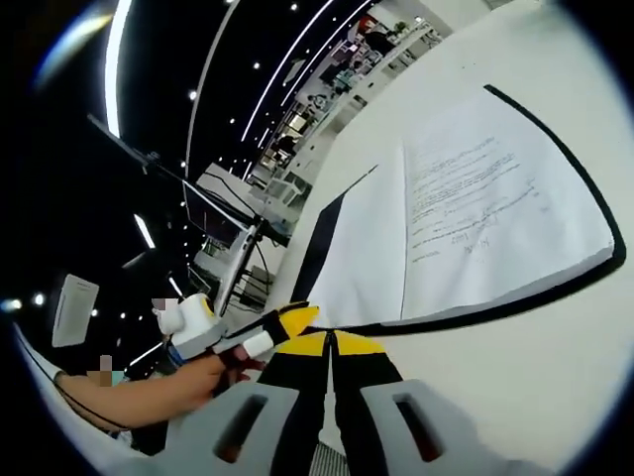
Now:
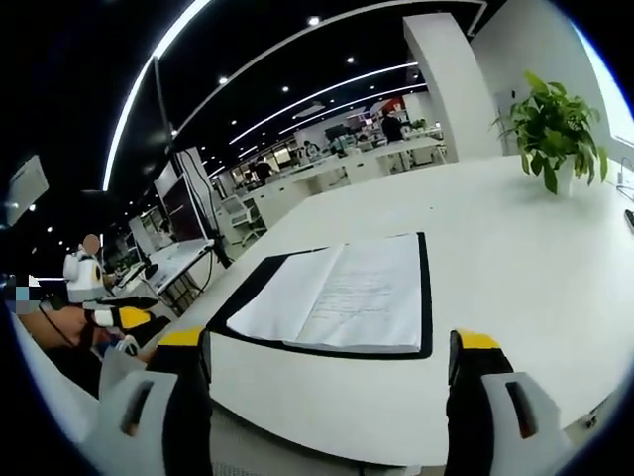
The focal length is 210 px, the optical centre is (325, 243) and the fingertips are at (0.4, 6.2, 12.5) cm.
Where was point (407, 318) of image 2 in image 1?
[572, 192]
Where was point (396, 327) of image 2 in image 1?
[568, 216]
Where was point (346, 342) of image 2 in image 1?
[494, 287]
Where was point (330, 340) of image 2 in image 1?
[463, 294]
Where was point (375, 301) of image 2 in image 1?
[502, 188]
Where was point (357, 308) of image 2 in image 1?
[480, 214]
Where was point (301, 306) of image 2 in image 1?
[388, 252]
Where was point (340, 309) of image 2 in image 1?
[452, 229]
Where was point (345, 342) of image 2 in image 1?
[492, 287]
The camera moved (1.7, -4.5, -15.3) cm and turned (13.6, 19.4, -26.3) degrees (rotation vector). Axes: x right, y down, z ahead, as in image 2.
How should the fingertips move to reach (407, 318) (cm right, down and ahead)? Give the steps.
Match in image 1: (572, 192)
Lens distortion: too large to triangulate
Depth by eye: about 25.9 cm
Right of the camera: about 11.2 cm
Down from the camera: about 10.3 cm
Offset = (right, down, depth) - fingertips = (11.2, 10.3, 25.9) - (0.4, 6.2, 12.5) = (10.8, 4.1, 13.4) cm
Between the fingers? no
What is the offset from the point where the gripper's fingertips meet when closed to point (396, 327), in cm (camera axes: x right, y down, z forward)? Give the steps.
Match in image 1: (568, 216)
Lens distortion: too large to triangulate
Depth by eye: about 25.1 cm
Right of the camera: about 9.4 cm
Down from the camera: about 11.2 cm
Offset = (right, down, depth) - fingertips = (9.4, 11.2, 25.1) - (0.4, 6.2, 12.5) = (9.0, 5.0, 12.6) cm
Between the fingers? no
